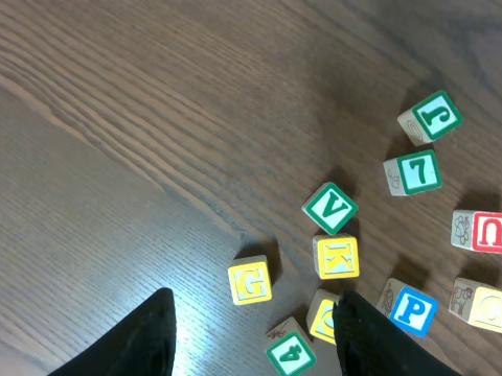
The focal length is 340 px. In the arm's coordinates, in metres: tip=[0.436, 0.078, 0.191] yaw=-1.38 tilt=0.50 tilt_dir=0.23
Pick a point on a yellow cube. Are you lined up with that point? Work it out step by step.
Yellow cube: pixel (248, 269)
Spot straight below the gripper: (254, 239)
Error right in the image ~ -0.005 m
Error up in the image ~ -0.020 m
Image right, in the arm's axes = (cos(yaw), sin(yaw)) = (cos(-1.38), sin(-1.38)) = (0.190, -0.982)
Image up, in the arm's axes = (-sin(yaw), cos(yaw)) = (0.982, 0.190)
Move = error right * image right + error up * image up = -0.005 * (0.190, -0.982) + (-0.020) * (0.982, 0.190) = (-0.021, 0.001) m
Target = tip + move = (0.436, 0.078) + (-0.021, 0.001) = (0.415, 0.079) m
Length of the move = sqrt((-0.021)**2 + 0.001**2) = 0.021 m
Lined up (within 0.02 m)? 0.021 >= 0.02, so no
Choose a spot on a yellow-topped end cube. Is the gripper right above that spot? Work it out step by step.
Yellow-topped end cube: pixel (493, 307)
Spot straight below the gripper: (254, 239)
Error right in the image ~ 0.180 m
Error up in the image ~ -0.046 m
Image right, in the arm's axes = (cos(yaw), sin(yaw)) = (cos(-1.38), sin(-1.38)) = (0.190, -0.982)
Image up, in the arm's axes = (-sin(yaw), cos(yaw)) = (0.982, 0.190)
Move = error right * image right + error up * image up = 0.180 * (0.190, -0.982) + (-0.046) * (0.982, 0.190) = (-0.011, -0.185) m
Target = tip + move = (0.436, 0.078) + (-0.011, -0.185) = (0.425, -0.107) m
Length of the move = sqrt((-0.011)**2 + (-0.185)**2) = 0.185 m
Lined up (within 0.02 m)? 0.185 >= 0.02, so no
